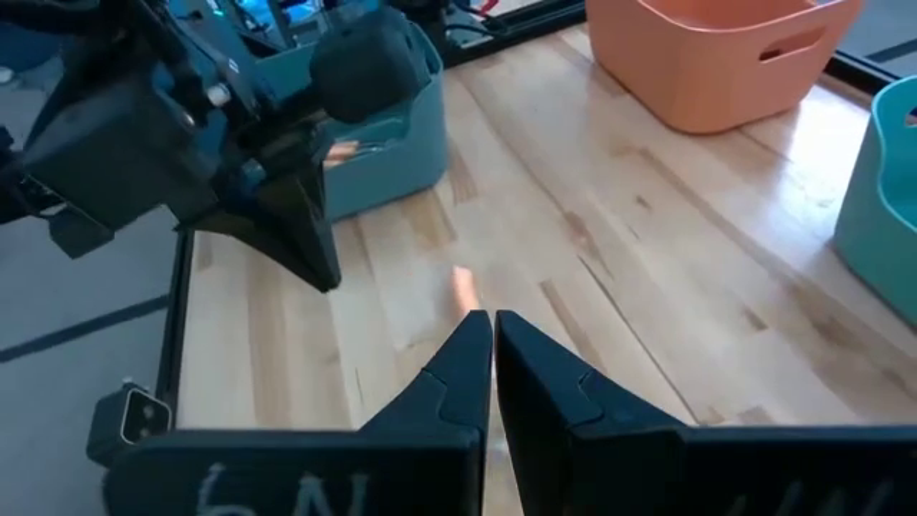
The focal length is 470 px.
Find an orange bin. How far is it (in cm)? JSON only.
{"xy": [718, 59], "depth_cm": 40.3}
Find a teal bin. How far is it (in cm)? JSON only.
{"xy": [877, 221], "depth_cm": 30.3}
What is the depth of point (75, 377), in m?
1.562
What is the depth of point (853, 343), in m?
0.315
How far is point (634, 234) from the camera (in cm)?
41.4
